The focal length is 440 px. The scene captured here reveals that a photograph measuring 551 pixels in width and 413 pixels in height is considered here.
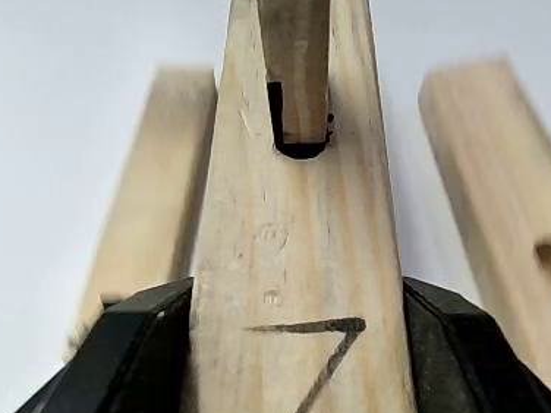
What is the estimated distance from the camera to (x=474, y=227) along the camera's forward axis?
14.3cm

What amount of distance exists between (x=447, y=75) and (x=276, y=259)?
0.147m

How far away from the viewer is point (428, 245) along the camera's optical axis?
15.9cm

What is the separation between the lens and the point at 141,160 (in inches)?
6.72

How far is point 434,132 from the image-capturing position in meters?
0.183

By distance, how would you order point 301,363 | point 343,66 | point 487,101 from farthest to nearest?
point 487,101, point 343,66, point 301,363

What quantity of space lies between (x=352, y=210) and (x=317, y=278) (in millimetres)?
17

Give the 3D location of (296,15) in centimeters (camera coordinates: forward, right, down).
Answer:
(7.2, 0.3, -2.9)

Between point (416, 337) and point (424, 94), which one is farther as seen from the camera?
point (424, 94)

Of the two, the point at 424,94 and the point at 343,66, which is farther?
the point at 424,94

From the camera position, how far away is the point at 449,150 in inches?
6.58

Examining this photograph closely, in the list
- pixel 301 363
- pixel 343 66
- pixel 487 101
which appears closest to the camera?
pixel 301 363

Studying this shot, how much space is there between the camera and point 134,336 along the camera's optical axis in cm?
6.9

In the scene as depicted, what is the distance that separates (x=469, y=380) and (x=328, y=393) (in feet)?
0.079

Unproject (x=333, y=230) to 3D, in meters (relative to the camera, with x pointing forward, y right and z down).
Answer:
(0.089, 0.012, 0.005)

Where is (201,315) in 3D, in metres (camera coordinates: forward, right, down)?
(0.082, -0.014, 0.020)

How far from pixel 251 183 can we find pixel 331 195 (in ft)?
0.058

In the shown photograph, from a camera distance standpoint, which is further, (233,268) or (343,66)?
(343,66)

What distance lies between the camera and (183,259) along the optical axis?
147mm

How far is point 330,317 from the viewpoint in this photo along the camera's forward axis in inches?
3.13

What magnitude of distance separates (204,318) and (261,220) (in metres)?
0.023

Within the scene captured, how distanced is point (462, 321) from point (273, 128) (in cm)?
5.4

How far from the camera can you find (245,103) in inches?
4.38
